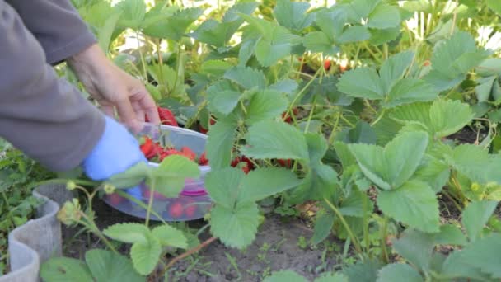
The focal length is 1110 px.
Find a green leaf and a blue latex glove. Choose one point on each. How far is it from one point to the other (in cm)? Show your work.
Green leaf: at (391, 159), depth ~ 153.0 cm
Blue latex glove: at (114, 154), depth ~ 157.4 cm
Gap in the image plane ~ 38.8 cm
Depth gap = 157.4 - 153.0 = 4.4 cm
Straight-line distance = sqrt(gap in the image plane**2 + depth gap**2) = sqrt(38.8**2 + 4.4**2) = 39.0 cm
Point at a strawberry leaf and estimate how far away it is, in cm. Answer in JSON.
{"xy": [275, 142], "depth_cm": 158.5}
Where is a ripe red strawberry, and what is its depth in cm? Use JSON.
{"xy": [165, 117], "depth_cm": 195.4}
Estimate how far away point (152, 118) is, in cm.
186.4
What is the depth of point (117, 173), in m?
1.572
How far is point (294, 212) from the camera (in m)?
1.766
